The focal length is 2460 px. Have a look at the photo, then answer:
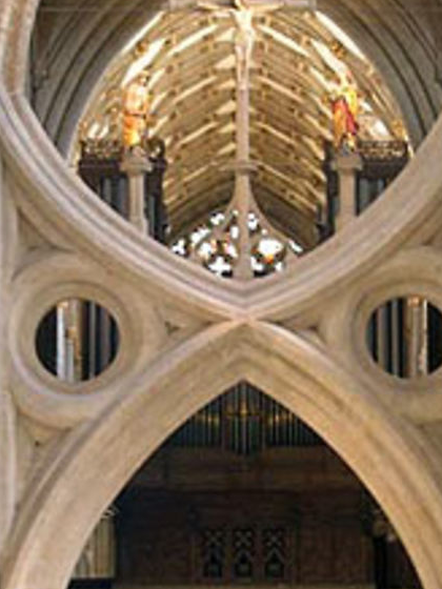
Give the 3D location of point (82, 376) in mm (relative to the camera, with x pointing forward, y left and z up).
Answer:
(43798, 2464, -1452)

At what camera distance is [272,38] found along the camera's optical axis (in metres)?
44.6

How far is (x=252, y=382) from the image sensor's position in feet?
110

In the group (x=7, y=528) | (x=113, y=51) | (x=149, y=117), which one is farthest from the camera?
(x=149, y=117)

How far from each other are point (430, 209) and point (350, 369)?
95.6 inches

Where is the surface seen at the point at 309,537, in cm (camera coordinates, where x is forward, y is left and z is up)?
(4510, -163, -446)

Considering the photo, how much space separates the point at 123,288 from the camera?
33.0 metres

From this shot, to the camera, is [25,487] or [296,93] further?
[296,93]

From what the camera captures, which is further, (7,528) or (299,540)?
(299,540)

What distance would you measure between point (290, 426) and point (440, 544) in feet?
43.2

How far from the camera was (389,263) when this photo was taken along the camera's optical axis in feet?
108

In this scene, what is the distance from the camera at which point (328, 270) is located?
33.0 meters

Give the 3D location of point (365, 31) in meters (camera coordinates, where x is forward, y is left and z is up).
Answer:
(39.20, -2.31, 4.21)

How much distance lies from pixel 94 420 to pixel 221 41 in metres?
14.3

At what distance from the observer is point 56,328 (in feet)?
136

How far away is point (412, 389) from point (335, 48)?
11953 mm

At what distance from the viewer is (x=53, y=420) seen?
32.7 metres

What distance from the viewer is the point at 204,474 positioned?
4541cm

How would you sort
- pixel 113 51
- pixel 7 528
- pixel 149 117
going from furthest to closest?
pixel 149 117, pixel 113 51, pixel 7 528

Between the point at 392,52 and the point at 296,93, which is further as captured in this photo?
the point at 296,93

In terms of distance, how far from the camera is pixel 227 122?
163 ft

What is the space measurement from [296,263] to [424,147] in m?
2.34

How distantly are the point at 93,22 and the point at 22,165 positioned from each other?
6253 millimetres
